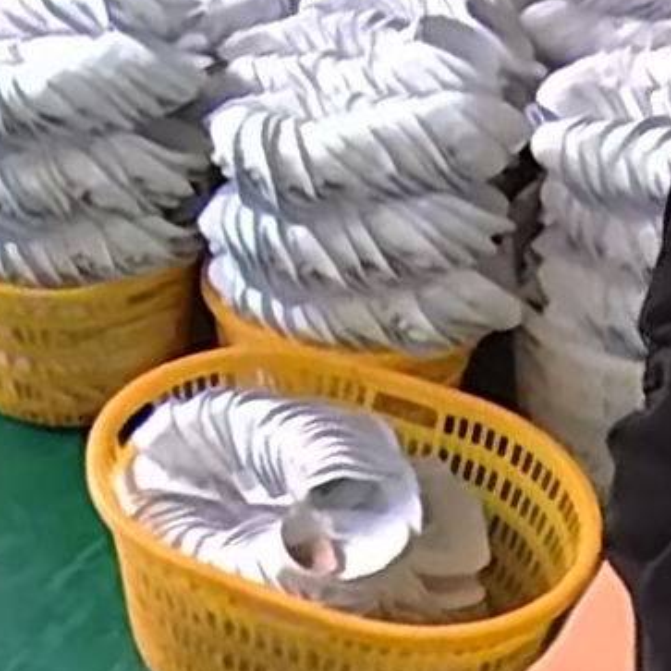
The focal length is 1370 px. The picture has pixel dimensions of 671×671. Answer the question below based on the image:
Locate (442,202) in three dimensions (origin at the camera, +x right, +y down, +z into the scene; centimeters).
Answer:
(13.3, -16.6, 169.6)

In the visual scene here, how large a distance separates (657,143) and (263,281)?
20.40 inches

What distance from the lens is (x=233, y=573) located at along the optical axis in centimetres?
146.7

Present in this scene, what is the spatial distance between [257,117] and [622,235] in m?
0.481

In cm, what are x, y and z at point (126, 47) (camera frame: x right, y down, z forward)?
(-26.8, -37.1, 175.4)

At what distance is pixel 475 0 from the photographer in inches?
81.70

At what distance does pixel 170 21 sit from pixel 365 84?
0.983 feet

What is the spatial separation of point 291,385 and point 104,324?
296 millimetres

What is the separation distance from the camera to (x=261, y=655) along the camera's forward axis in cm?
148.6

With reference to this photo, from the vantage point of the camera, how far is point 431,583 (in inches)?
62.67

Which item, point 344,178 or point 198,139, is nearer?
point 344,178

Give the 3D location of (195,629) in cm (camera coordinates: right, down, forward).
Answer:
(-15.3, 32.1, 151.6)

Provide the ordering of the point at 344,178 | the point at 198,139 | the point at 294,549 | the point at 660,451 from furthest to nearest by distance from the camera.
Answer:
the point at 198,139
the point at 344,178
the point at 294,549
the point at 660,451

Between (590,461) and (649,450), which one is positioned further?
(590,461)

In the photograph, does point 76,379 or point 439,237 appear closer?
point 439,237

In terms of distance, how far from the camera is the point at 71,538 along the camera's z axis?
180.6cm

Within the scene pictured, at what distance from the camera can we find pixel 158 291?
185.2cm

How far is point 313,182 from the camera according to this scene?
165.0 cm

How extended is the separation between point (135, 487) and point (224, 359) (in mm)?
221

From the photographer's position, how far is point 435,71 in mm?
1803

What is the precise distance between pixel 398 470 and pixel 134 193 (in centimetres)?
54.3

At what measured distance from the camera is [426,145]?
64.79 inches

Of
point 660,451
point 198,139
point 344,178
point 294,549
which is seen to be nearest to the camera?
point 660,451
